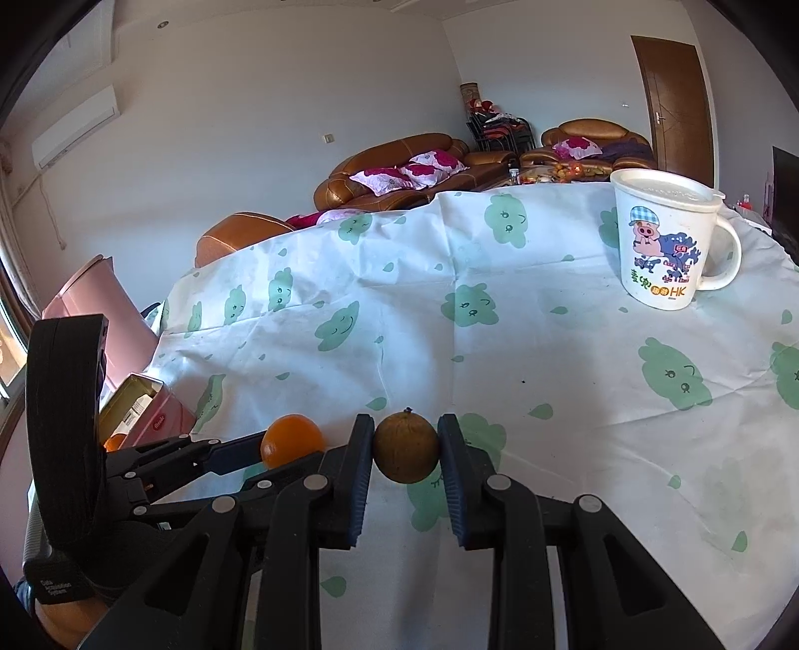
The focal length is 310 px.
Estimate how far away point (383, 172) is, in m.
2.28
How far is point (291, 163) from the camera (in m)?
2.25
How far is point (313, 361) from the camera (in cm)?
25.4
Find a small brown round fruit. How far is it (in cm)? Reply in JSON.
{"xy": [406, 446], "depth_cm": 10.4}
